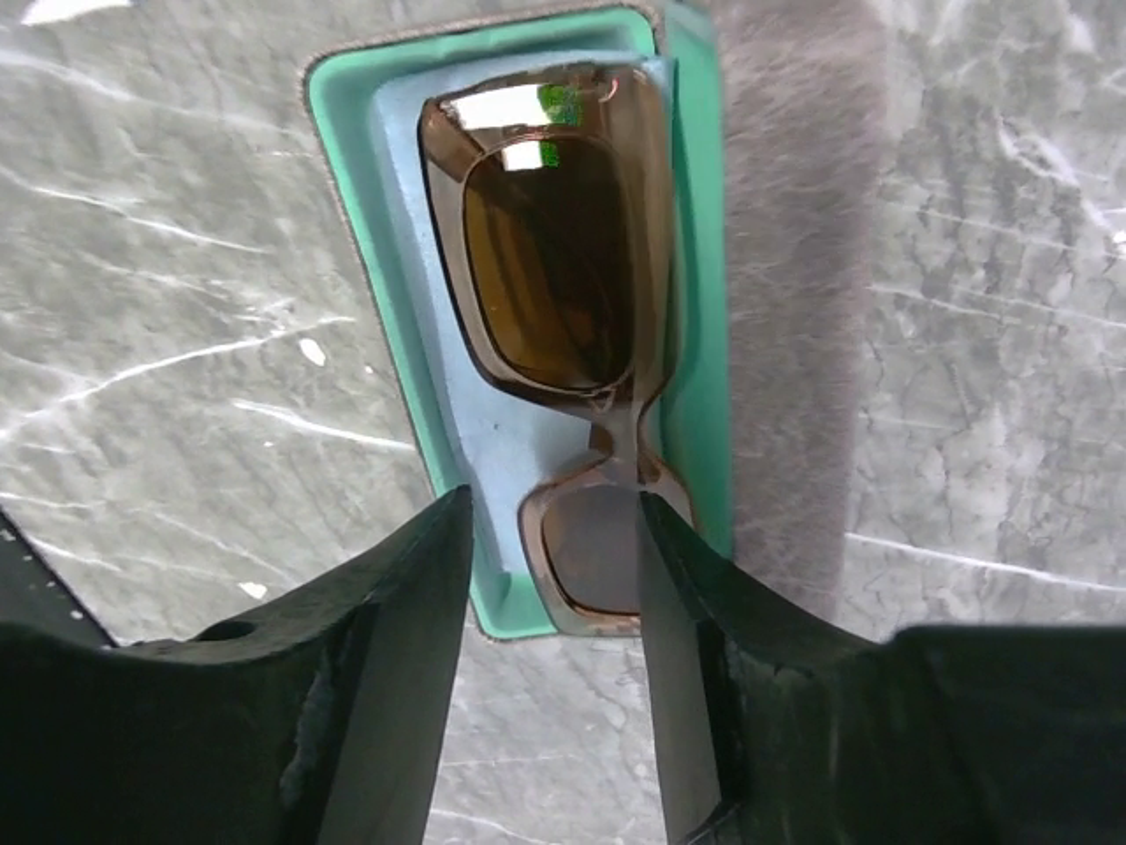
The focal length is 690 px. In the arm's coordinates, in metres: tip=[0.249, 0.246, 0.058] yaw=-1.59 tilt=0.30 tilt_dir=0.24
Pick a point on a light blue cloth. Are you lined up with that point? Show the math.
Light blue cloth: at (514, 444)
Spot straight below the gripper: (562, 440)
Error right in the image ≈ -0.013 m
Error up in the image ≈ -0.005 m
Image right, in the arm's axes = (cos(yaw), sin(yaw)) = (cos(-1.59), sin(-1.59)) = (-0.019, -1.000)
Image up, in the arm's axes = (-sin(yaw), cos(yaw)) = (1.000, -0.019)
Move = error right × image right + error up × image up = -0.013 × (-0.019, -1.000) + (-0.005) × (1.000, -0.019) = (-0.005, 0.013) m
New position = tip + move = (0.249, 0.246) + (-0.005, 0.013) = (0.244, 0.259) m
Length of the move = √((-0.005)² + 0.013²) = 0.014 m
Lined up (within 0.02 m)? 0.014 < 0.02, so yes
